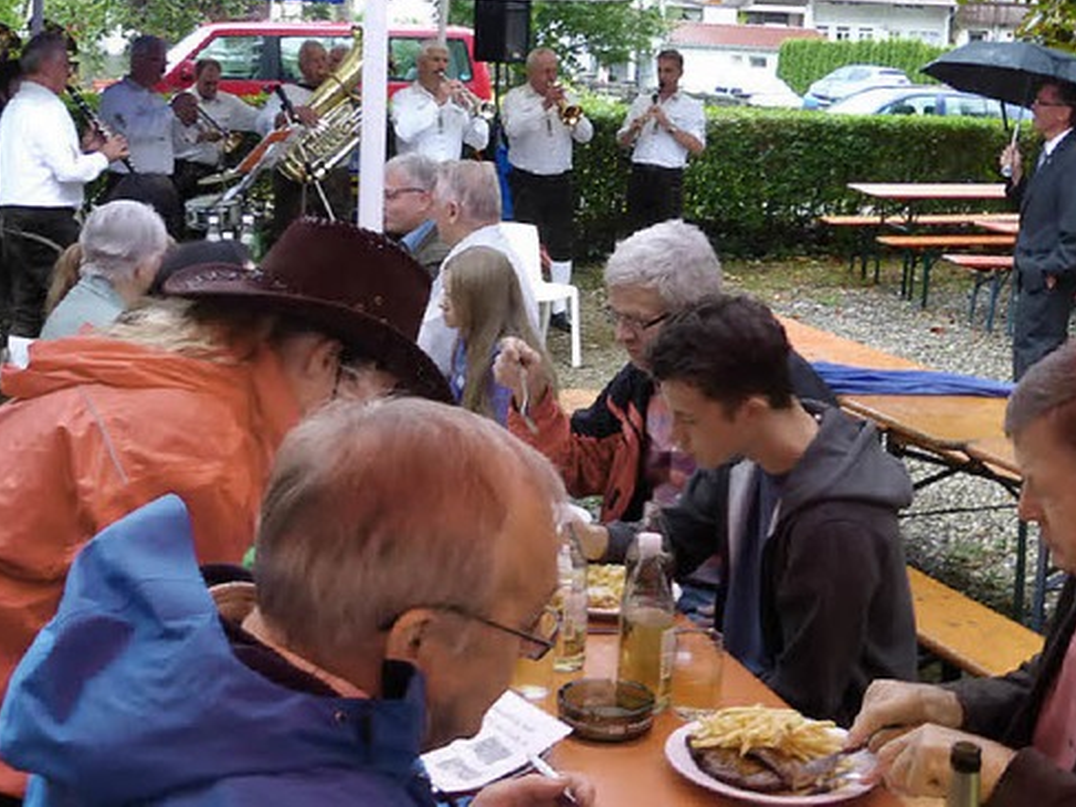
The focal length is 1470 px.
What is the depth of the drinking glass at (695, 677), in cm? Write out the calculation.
Endpoints: (698, 629), (693, 716)
Actual size ≈ 15.7 cm
Size in the image = sqrt((698 - 693)^2 + (716 - 629)^2) = 87 px
Distance from the camera = focal length * actual size / size in the image = 1470 * 15.7 / 87 = 265.3 cm
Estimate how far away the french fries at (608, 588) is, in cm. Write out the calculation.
Endpoints: (606, 564), (606, 612)
Actual size ≈ 10.3 cm
Size in the image = 612 - 564 = 48 px
Distance from the camera = focal length * actual size / size in the image = 1470 * 10.3 / 48 = 315.4 cm
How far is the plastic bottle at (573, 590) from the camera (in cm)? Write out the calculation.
Endpoints: (569, 526), (564, 673)
Actual size ≈ 28.1 cm
Size in the image = sqrt((569 - 564)^2 + (673 - 526)^2) = 147 px
Distance from the camera = focal length * actual size / size in the image = 1470 * 28.1 / 147 = 281.0 cm
